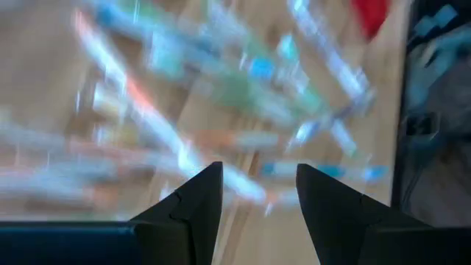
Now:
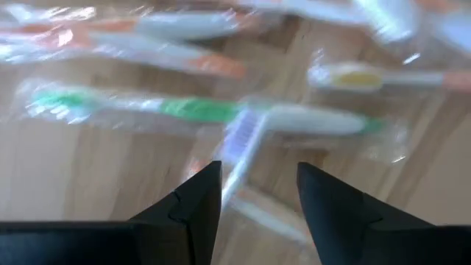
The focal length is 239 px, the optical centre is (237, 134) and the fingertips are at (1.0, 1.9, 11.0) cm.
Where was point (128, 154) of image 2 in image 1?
out of view
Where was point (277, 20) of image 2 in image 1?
[141, 173]
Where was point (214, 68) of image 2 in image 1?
[96, 199]
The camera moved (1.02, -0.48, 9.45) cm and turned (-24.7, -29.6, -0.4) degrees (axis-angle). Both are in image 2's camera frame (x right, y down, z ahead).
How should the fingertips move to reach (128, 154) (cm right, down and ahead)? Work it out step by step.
In image 1: out of view, so can't triangulate
Estimated depth ≈ 14.1 cm
Right of the camera = (x - centre x) · depth / focal length = (128 - 237) · 14.1 / 239 = -6.4 cm
Down from the camera = (y - centre y) · depth / focal length = (154 - 134) · 14.1 / 239 = 1.2 cm
From the fingertips = (right, down, depth) - fingertips = (-6.4, 1.2, 14.1) - (1.0, 1.9, 11.0) = (-7.4, -0.7, 3.1) cm
Between the fingers? no
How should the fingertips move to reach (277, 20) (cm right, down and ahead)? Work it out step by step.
In image 1: (141, 173)
Lens distortion: small
With the camera's turn undone = (141, 173) rotated by (24.7, 29.6, 0.4) degrees = (271, 66)
Disparity in y = 66 - 20 = 46 px
Pixels from centre = 66 - 134 = -68 px
Depth = (focal length · move down - pixels from centre · move ahead) / disparity = (239 · (-0.48) - (-68) · 9.45) / 46 = (-114.72 - (-642.6)) / 46 = 527.88 / 46 = 11.5 cm
Right of the camera = (x - centre x) · depth / focal length = (277 - 237) · 11.5 / 239 = 1.9 cm
Down from the camera = (y - centre y) · depth / focal length = (20 - 134) · 11.5 / 239 = -5.5 cm
From the fingertips = (right, down, depth) - fingertips = (1.9, -5.5, 11.5) - (1.0, 1.9, 11.0) = (0.9, -7.4, 0.5) cm
Between the fingers? no
